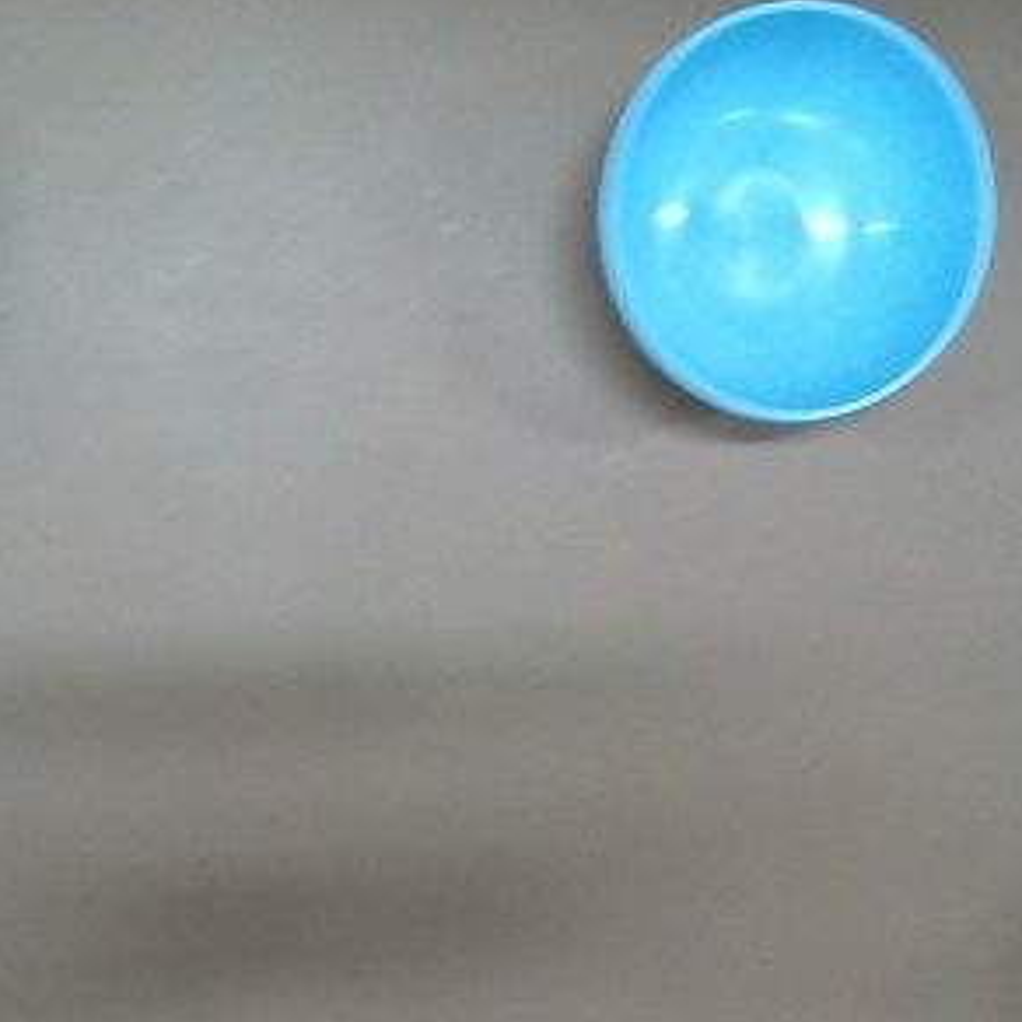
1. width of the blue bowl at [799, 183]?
Roughly 14.0 cm.
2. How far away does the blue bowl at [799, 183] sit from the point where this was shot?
The camera is 49.4 cm from the blue bowl at [799, 183].
